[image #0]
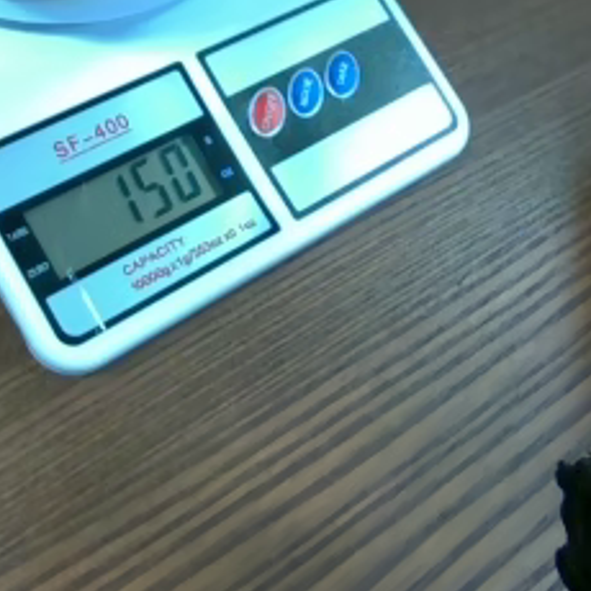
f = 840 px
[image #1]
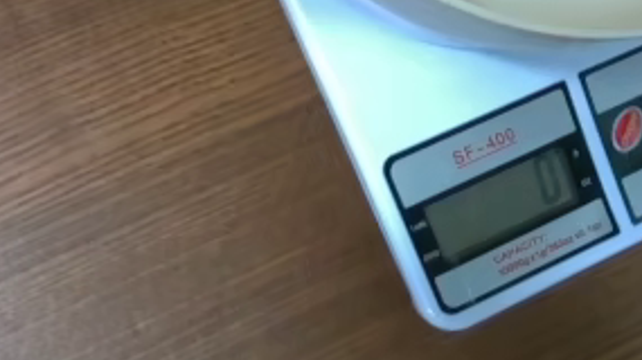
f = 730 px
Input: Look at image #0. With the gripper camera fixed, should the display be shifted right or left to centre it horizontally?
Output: Right
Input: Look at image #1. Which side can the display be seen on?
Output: Right
